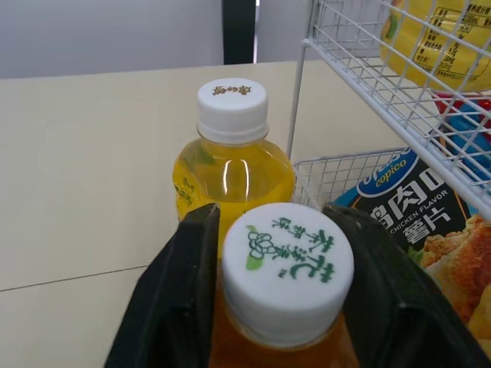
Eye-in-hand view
1. What gripper opening do I need for the bottle cap at (x=232, y=103)? In metres, please.
0.028m
2. What is the depth value of the bottle cap at (x=232, y=103)? In metres, please.
0.117m
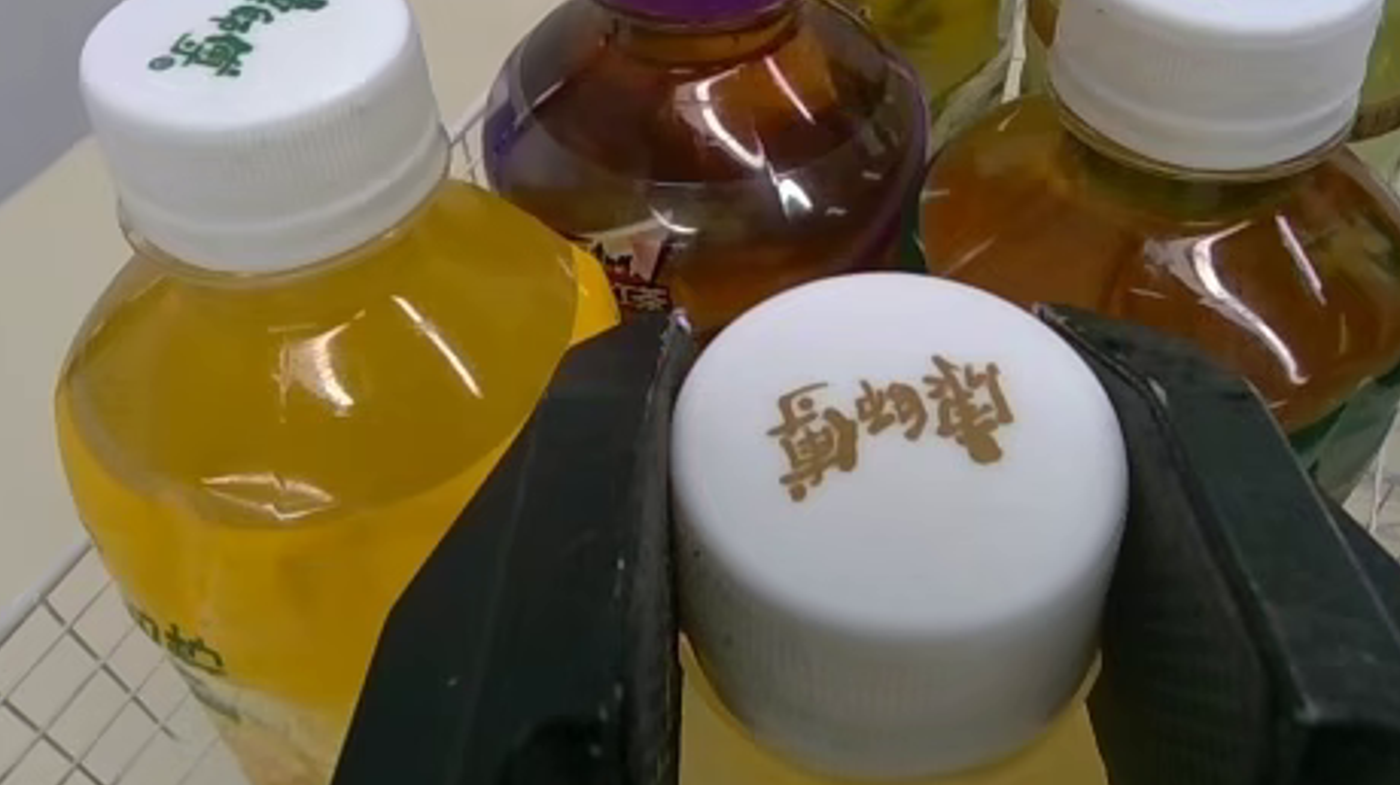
3. What is the depth value of the purple-capped dark drink bottle at (x=698, y=120)? In metres, please.
0.157m
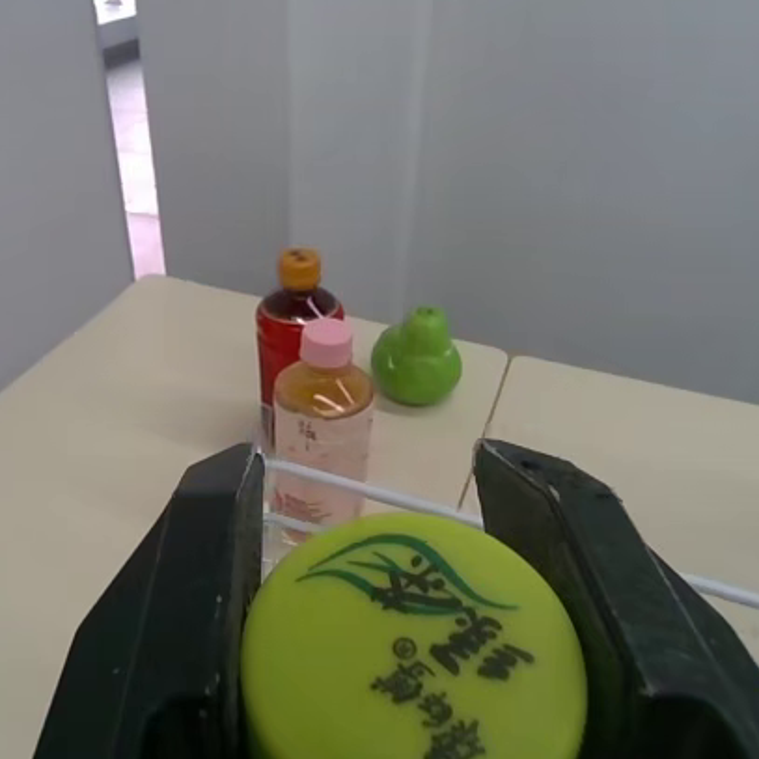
4. What is the depth value of the bottle cap at (x=325, y=336)? In metres, please.
0.416m
